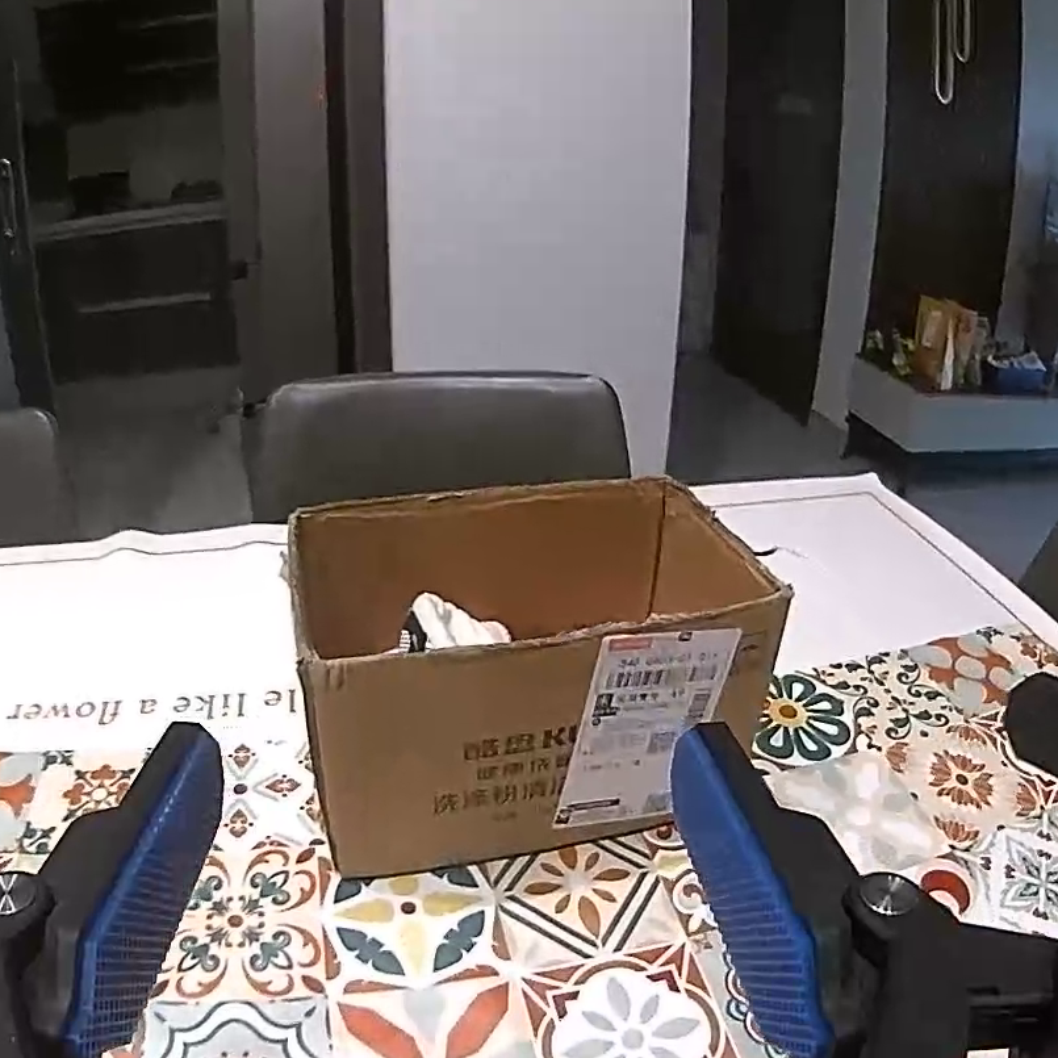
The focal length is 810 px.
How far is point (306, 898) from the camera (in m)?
0.388
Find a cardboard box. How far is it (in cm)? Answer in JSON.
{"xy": [444, 751], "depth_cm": 35.8}
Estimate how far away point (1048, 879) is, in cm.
34.9
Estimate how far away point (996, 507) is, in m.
2.265
